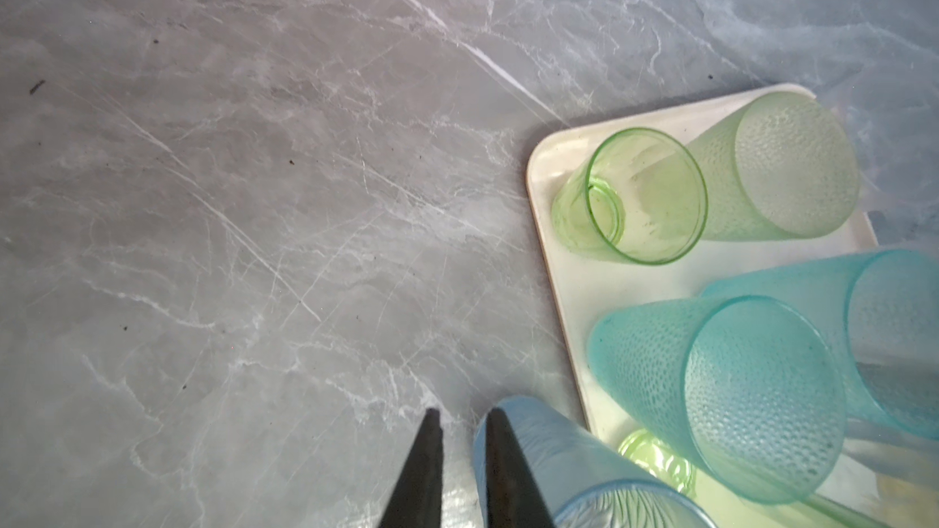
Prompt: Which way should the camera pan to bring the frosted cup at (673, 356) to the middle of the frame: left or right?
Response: Right

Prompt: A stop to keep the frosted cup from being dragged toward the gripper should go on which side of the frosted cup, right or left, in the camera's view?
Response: Left

